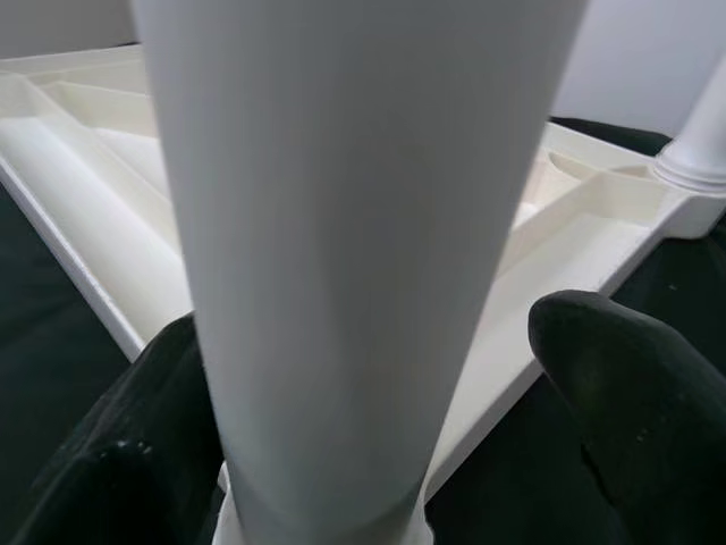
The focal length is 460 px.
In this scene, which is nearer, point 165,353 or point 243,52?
point 243,52

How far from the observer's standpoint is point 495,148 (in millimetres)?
46

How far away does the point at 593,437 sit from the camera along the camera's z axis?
0.240 feet

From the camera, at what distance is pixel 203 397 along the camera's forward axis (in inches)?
2.56

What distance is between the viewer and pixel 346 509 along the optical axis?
63mm

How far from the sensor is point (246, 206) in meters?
0.05

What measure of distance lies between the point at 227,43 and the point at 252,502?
60 mm

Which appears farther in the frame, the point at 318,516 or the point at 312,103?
the point at 318,516

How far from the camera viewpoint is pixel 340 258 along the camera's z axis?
5.0cm

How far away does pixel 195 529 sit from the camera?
61mm

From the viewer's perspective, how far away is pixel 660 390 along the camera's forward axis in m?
0.06

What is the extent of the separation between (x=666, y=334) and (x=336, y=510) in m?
0.06

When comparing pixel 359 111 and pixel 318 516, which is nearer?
pixel 359 111

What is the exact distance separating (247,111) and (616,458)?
2.70 inches

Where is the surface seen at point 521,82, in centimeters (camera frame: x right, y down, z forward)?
(1.5, -1.7, 4.3)

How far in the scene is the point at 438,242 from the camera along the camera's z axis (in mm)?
51

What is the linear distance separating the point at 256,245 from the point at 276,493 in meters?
0.04

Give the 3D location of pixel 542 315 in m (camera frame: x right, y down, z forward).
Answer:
(0.037, 0.010, 0.094)

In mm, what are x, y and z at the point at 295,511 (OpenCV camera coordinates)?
(-9, 34, 63)

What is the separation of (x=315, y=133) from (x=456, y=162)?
14 mm

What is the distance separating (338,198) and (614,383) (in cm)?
5.4
